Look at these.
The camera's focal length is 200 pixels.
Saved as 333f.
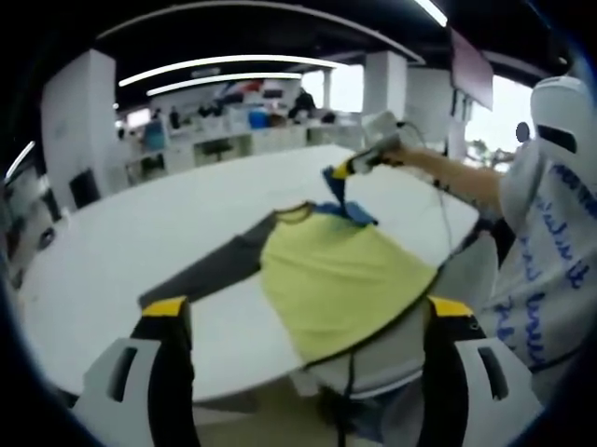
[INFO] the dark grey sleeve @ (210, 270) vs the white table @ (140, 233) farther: The white table.
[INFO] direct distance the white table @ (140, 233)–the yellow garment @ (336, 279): 0.66 metres.
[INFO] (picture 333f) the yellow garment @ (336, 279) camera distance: 0.41 metres.
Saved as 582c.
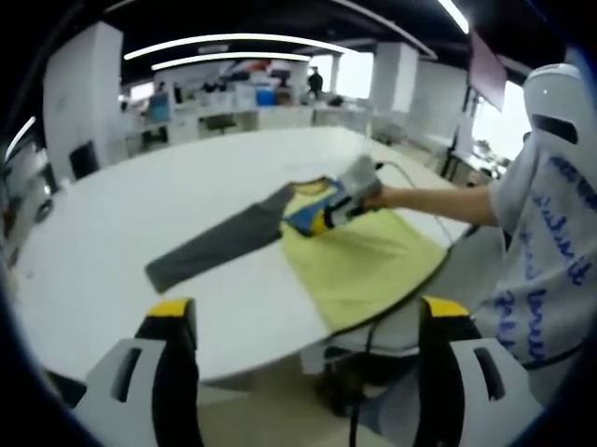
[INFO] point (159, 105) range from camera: 1.56 metres.
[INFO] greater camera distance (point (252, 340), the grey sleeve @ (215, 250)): The grey sleeve @ (215, 250).
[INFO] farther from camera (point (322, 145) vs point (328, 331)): Point (322, 145).
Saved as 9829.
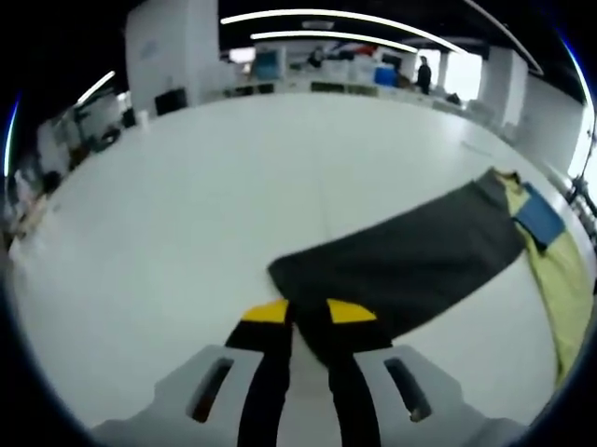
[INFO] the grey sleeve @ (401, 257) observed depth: 0.14 metres.
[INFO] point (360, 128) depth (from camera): 0.38 metres.
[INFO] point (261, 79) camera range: 1.83 metres.
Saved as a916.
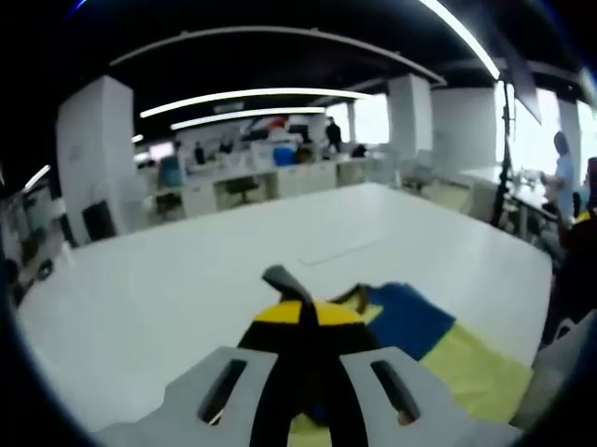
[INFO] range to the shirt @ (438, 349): 0.21 metres.
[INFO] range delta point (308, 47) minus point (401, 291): 2.14 metres.
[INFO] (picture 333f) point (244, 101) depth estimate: 4.85 metres.
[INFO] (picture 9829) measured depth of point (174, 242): 0.16 metres.
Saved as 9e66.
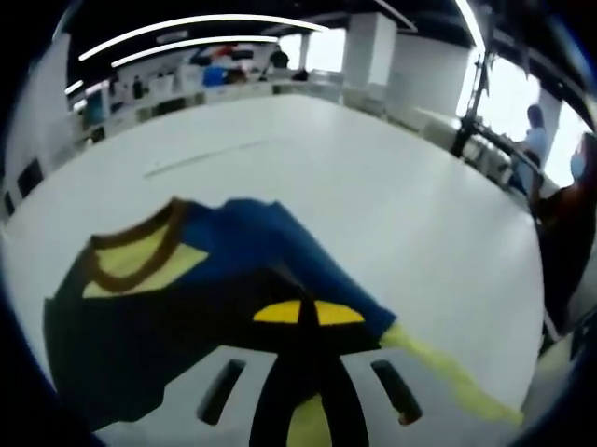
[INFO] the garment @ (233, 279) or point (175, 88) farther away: Point (175, 88).
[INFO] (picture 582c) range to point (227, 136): 1.05 metres.
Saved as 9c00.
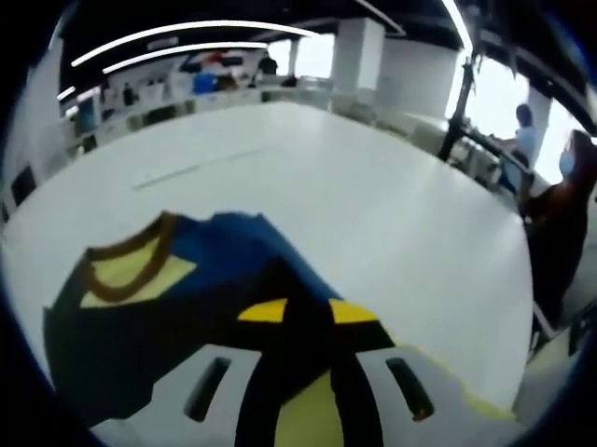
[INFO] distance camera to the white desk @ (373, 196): 0.28 metres.
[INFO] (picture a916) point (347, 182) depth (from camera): 2.85 metres.
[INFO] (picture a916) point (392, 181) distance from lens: 2.45 metres.
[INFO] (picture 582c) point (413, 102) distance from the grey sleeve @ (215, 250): 5.41 metres.
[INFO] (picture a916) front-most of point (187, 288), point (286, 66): Point (187, 288).
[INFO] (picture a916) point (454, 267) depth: 0.40 metres.
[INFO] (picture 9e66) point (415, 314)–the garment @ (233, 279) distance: 0.15 metres.
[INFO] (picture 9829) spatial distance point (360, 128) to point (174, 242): 0.39 metres.
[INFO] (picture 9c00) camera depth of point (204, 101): 1.63 metres.
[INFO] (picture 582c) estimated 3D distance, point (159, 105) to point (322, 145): 2.10 metres.
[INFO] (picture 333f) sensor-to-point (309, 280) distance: 0.41 metres.
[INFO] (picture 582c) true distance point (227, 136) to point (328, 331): 1.14 metres.
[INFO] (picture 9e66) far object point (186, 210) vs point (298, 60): Point (298, 60).
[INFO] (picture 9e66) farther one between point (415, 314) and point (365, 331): Point (415, 314).
